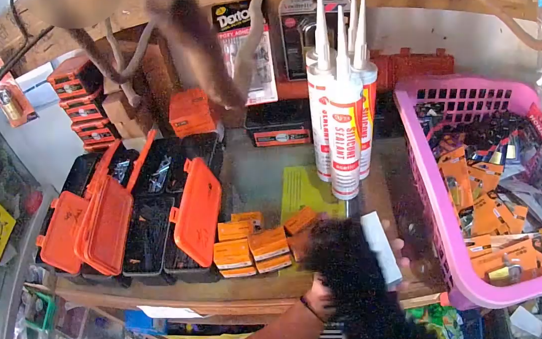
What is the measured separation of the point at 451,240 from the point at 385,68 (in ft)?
1.38

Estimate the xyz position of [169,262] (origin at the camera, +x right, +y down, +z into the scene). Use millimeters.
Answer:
(-163, 141, 451)

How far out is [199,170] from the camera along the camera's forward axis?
0.44m

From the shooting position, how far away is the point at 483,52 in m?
0.52

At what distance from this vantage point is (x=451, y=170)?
1.273 ft

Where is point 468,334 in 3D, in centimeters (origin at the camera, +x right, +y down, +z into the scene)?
(52.6, 46.6, 63.2)

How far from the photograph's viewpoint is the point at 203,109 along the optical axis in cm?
59.5

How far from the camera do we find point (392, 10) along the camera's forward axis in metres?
0.51

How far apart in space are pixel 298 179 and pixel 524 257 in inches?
21.57

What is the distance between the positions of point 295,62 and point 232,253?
37.2 centimetres

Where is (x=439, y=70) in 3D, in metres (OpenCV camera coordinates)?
(0.347, -0.215, 0.561)

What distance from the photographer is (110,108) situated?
0.56 metres

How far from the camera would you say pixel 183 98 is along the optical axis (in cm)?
59.0

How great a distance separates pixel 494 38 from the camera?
1.587 ft

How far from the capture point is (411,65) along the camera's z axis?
57.0cm

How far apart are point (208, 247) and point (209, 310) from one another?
0.13 meters
